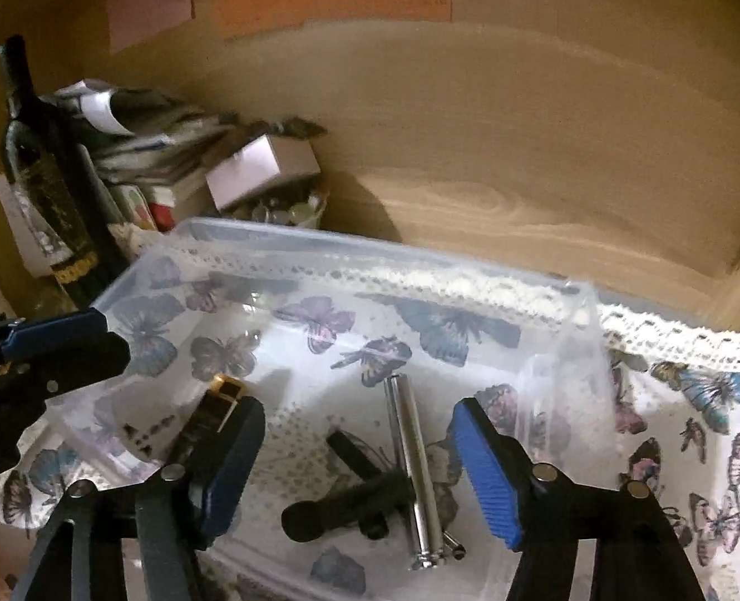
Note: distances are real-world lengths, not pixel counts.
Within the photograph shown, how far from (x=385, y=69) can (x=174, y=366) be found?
0.272 m

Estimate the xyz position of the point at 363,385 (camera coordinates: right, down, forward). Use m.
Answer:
(-0.004, 0.050, 0.198)

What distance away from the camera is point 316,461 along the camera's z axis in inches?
6.36

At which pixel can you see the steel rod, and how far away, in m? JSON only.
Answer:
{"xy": [414, 462], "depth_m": 0.149}

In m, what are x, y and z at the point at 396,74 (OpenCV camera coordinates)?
(0.023, -0.179, 0.228)

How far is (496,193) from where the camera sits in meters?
0.270

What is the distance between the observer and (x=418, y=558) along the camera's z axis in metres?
0.116

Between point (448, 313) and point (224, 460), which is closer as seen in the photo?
point (224, 460)

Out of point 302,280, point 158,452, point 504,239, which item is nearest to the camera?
point 158,452

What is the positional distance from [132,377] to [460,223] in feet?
0.973

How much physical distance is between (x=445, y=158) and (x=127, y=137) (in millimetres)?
281

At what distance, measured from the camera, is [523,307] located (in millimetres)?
177

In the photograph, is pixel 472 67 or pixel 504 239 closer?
pixel 472 67

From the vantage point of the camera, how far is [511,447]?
8.1 cm

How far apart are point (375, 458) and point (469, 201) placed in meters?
0.223

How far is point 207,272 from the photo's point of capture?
263mm

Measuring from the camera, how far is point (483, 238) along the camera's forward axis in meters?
0.300

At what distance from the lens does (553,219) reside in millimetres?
264
